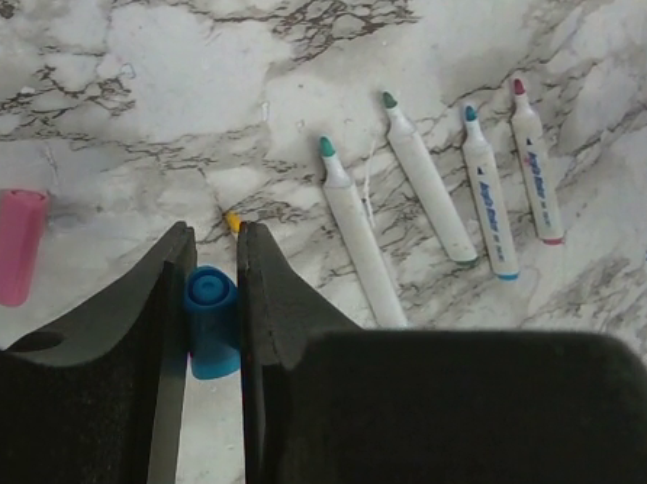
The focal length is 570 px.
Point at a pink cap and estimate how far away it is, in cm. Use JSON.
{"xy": [22, 213], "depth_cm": 15.5}
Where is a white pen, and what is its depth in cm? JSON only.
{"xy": [479, 155], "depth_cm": 26.0}
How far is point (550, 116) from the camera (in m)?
0.298
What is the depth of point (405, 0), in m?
0.220
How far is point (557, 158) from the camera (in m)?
0.313
